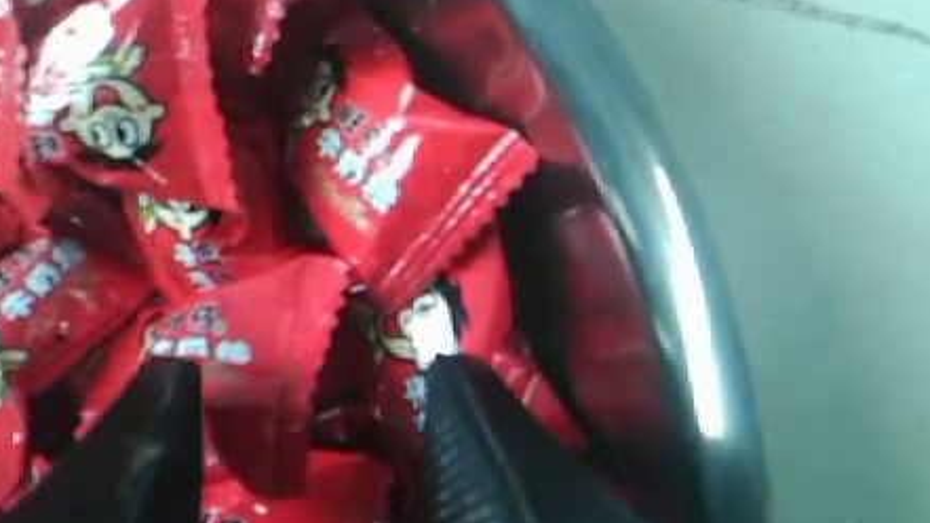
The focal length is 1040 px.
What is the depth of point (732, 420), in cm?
11.0
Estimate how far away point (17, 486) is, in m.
0.14
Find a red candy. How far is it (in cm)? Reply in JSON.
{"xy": [399, 176], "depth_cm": 13.2}
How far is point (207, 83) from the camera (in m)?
0.13
